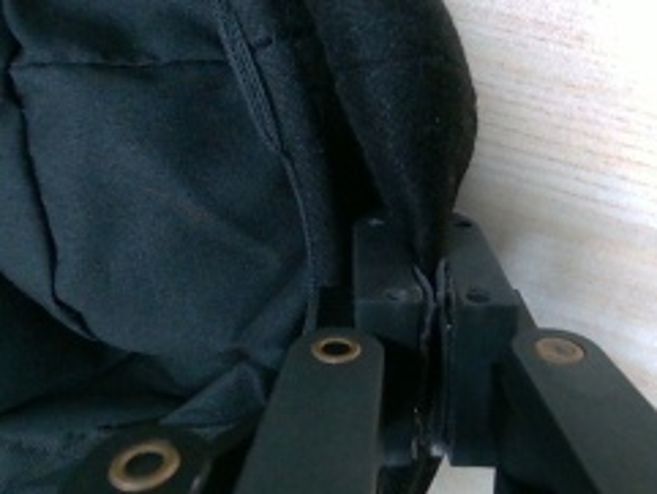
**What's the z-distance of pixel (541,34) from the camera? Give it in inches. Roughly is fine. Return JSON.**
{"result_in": 5}

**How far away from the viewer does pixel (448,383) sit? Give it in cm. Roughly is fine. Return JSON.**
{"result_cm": 8}

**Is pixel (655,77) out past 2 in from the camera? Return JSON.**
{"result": true}

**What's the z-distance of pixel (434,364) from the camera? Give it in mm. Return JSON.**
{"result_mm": 86}

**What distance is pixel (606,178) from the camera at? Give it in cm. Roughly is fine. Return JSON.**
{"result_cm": 12}

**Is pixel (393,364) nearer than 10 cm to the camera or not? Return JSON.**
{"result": true}

